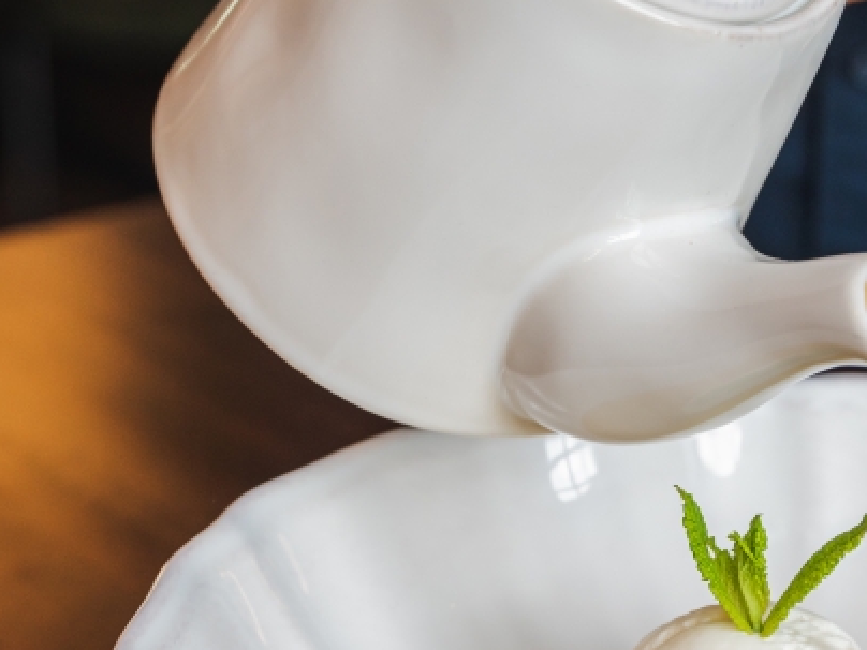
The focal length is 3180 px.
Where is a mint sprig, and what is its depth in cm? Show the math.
Pixel: (752, 573)
Opposite edges: (694, 563), (827, 575)
Size in the image = sqrt((827 - 694)^2 + (575 - 563)^2) = 134 px
Real size: about 2.5 cm
Distance from the camera = focal length * real size / size in the image = 3180 * 2.5 / 134 = 59.3 cm
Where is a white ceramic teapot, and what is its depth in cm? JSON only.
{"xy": [518, 78], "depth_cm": 52.3}
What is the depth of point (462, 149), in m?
0.531
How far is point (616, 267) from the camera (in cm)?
54.5
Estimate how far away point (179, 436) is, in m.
0.755
